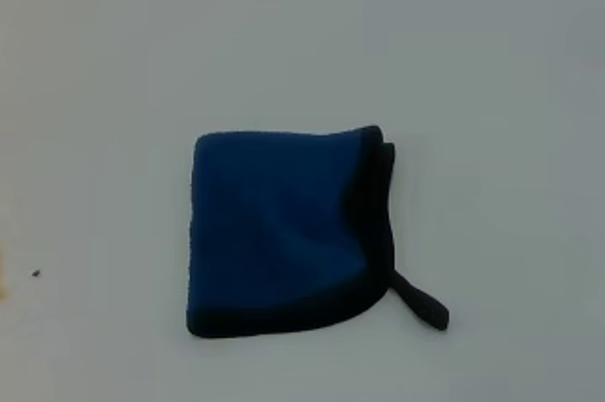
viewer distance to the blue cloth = 0.602 meters
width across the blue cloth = 0.084 meters
